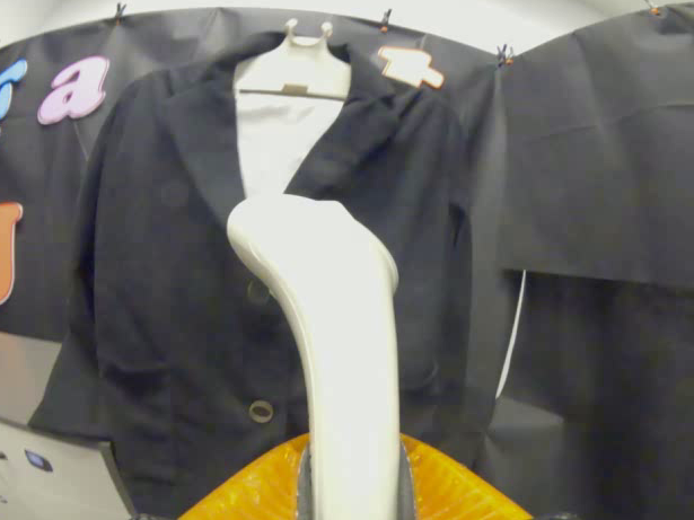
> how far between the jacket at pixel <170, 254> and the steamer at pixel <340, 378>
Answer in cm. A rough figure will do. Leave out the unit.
25
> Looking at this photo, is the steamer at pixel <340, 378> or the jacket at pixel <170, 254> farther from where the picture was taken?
jacket
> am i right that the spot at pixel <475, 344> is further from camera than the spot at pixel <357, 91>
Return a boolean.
true
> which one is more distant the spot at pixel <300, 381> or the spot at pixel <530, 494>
spot at pixel <530, 494>
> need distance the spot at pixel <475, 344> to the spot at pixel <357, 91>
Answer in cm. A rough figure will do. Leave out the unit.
76
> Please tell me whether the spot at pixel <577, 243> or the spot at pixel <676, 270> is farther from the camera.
spot at pixel <577, 243>
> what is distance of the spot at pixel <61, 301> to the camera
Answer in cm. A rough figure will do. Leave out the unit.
72
